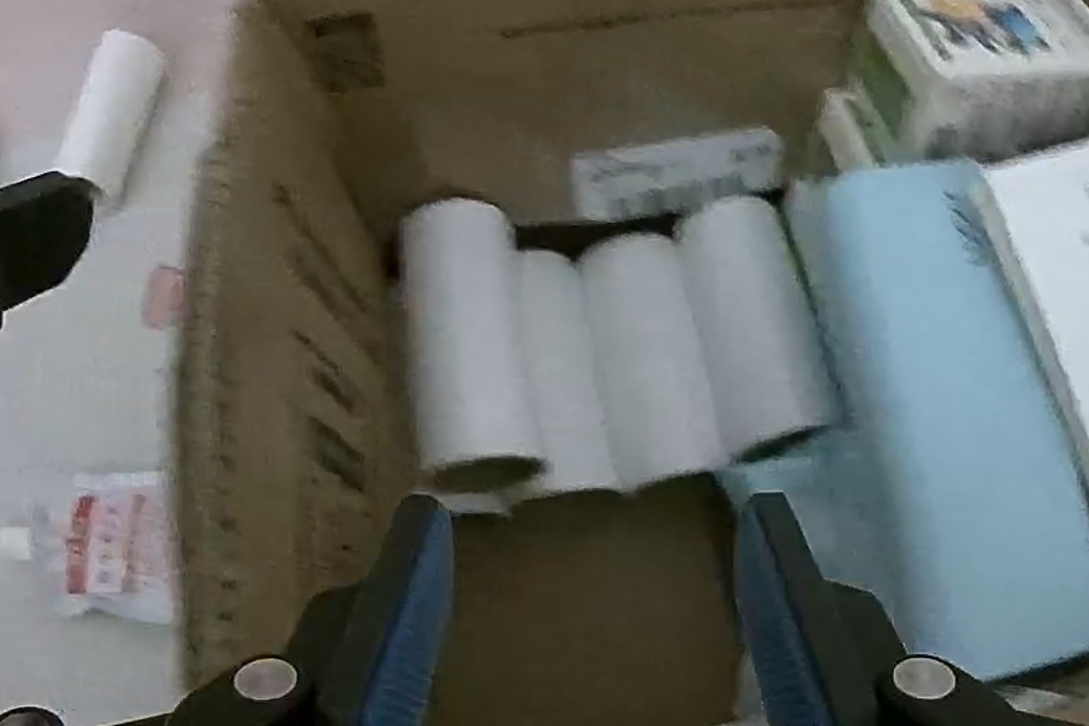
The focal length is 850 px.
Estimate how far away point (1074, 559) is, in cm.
19.0
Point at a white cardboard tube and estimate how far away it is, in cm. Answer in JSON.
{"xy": [740, 280], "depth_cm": 31.0}
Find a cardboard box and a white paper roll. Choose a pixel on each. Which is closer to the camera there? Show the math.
Cardboard box: pixel (965, 68), depth: about 22.9 cm
White paper roll: pixel (656, 393), depth: about 30.1 cm
Compare the depths: 22.9 < 30.1
Answer: cardboard box
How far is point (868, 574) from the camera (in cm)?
22.7
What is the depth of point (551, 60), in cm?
26.6
